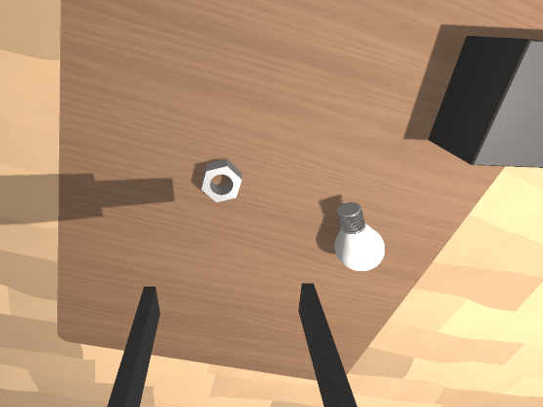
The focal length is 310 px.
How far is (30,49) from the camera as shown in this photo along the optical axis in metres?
0.17

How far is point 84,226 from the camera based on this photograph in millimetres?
233

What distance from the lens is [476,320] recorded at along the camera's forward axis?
0.35 meters

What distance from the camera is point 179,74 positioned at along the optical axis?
187mm

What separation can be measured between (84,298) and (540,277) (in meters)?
0.42

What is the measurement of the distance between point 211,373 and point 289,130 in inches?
11.27

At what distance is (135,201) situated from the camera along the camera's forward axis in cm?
22.8

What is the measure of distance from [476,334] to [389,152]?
245 mm

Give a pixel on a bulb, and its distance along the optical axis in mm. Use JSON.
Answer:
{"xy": [357, 240], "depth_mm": 237}

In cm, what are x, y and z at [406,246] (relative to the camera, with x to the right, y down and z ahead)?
(11.1, 3.6, 28.5)

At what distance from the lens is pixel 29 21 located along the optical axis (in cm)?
16.0

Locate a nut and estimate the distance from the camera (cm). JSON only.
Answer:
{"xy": [218, 189], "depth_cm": 22.5}

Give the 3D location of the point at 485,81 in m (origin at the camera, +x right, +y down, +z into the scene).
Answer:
(0.115, -0.068, 0.189)

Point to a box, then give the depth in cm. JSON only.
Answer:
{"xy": [527, 99], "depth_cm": 18.0}

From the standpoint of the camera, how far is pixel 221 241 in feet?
0.84

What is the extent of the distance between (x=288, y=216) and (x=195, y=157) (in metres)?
0.09

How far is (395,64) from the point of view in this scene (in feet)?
0.67
